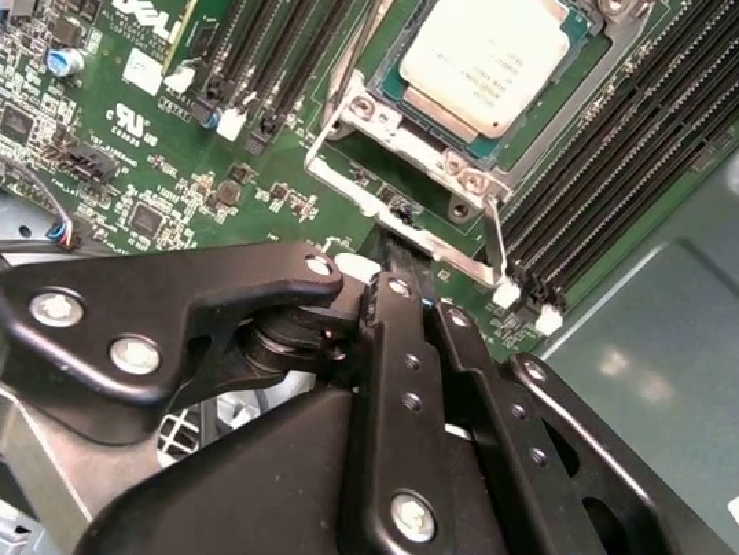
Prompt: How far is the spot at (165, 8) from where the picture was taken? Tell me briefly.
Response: Estimated at 18.0 cm.

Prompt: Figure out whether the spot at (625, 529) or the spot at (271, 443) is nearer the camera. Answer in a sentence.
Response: The spot at (271, 443) is the nearer one.

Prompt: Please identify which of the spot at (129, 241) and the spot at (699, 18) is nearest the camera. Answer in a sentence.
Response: Pretty sure it's the spot at (699, 18).

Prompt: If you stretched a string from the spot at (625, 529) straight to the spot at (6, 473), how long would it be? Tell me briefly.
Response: Just about 9.9 cm.

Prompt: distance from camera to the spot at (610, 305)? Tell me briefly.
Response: 20.6 cm.

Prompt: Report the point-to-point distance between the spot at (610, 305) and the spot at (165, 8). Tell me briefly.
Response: About 19.1 cm apart.

